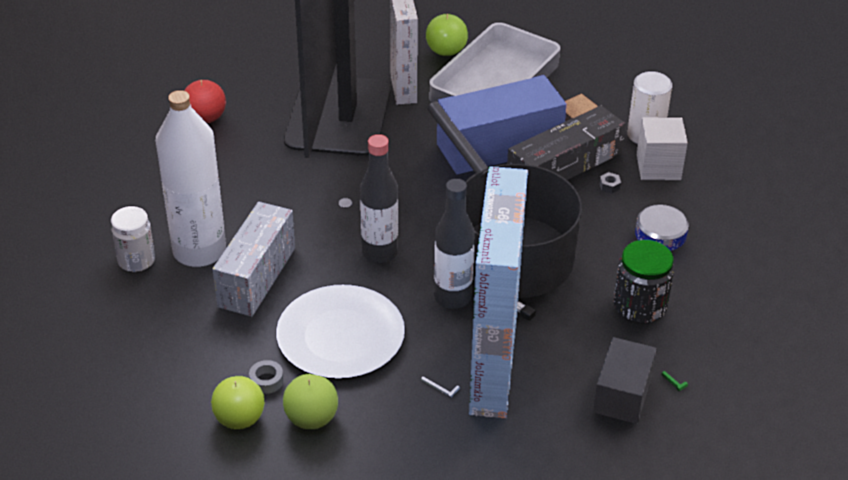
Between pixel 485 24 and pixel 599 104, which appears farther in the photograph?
pixel 485 24

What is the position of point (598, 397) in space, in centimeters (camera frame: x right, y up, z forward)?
(25.4, -22.9, 205.1)

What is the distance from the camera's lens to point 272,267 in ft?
7.377

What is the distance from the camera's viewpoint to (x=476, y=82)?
2.669 metres

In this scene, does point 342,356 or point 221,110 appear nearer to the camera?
point 342,356

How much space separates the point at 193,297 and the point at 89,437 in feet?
1.013

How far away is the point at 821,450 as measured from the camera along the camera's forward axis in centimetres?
202.8

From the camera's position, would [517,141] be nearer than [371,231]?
No

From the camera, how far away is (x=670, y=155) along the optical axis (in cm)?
243.1

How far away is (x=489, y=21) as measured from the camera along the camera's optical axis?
2826mm

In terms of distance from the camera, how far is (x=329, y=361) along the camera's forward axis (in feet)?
7.017

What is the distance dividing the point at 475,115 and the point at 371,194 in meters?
0.316

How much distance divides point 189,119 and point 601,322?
71.0 centimetres

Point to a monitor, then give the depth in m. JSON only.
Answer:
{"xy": [344, 103], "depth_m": 2.538}

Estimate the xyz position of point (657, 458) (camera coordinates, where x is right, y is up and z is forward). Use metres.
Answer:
(0.334, -0.312, 2.015)

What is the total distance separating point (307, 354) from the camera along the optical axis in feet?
7.036

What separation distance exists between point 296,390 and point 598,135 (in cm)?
76.5

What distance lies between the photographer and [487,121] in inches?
95.44
